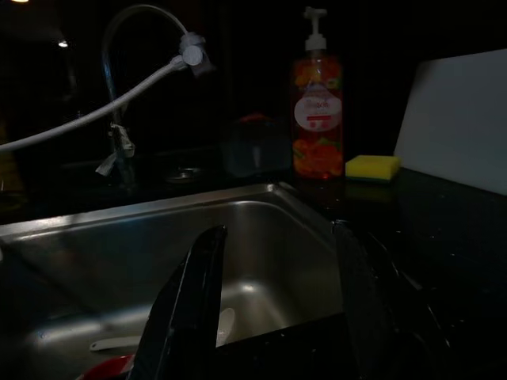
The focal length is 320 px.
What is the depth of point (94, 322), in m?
0.59
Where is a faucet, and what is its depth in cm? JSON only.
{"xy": [194, 55], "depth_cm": 48.7}
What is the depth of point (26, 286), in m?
0.53
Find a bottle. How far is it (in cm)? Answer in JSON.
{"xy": [318, 127], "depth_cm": 56.7}
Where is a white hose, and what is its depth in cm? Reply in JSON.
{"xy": [177, 63], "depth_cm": 48.8}
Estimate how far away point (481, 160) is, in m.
0.49
